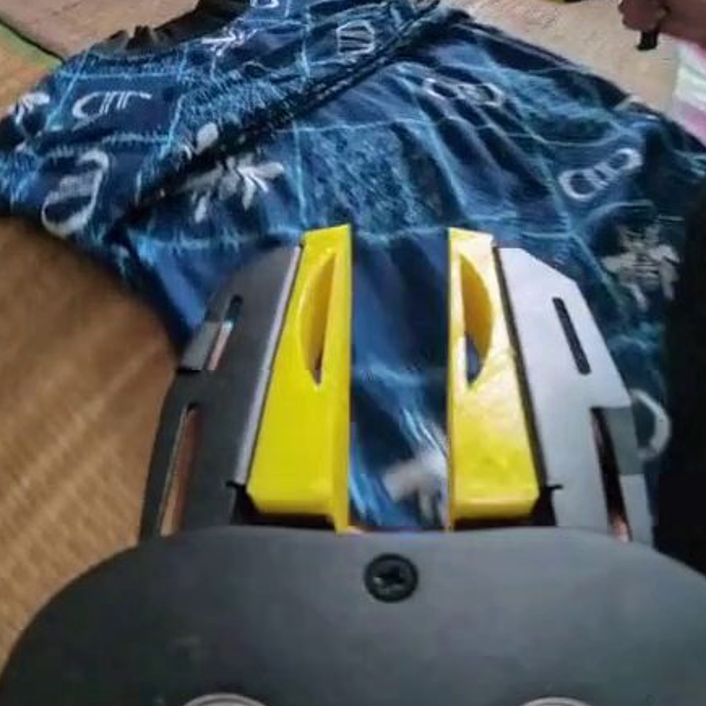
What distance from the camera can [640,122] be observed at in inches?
14.62

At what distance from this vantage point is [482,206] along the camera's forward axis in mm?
316

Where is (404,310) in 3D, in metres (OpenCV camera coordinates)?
(0.031, -0.025, 0.275)

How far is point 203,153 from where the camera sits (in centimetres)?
30.6

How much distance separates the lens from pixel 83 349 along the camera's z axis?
249 mm

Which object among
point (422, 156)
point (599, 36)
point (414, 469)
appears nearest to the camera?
point (414, 469)

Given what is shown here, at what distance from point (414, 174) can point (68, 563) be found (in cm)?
33.1

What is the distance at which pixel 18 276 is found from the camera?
0.855 ft

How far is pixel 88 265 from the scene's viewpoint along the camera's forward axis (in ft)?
0.889

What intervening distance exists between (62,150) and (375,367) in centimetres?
29.3

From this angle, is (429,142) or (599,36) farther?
(599,36)

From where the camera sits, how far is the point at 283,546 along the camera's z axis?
0.062 meters

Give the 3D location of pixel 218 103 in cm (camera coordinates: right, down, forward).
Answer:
(-11.7, -19.8, 33.2)

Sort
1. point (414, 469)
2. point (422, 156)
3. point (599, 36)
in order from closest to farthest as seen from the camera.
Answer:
point (414, 469) → point (422, 156) → point (599, 36)

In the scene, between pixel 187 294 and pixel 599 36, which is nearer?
pixel 187 294

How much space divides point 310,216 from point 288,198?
0.022m

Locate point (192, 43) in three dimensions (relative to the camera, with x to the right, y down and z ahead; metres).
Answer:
(-0.181, -0.311, 0.393)

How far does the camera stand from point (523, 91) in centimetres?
39.1

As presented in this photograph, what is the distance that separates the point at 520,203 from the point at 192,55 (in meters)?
0.355

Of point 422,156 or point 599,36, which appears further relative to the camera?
point 599,36

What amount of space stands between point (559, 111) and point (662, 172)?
124 mm

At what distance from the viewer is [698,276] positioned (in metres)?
0.304

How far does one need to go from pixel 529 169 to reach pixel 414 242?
144mm
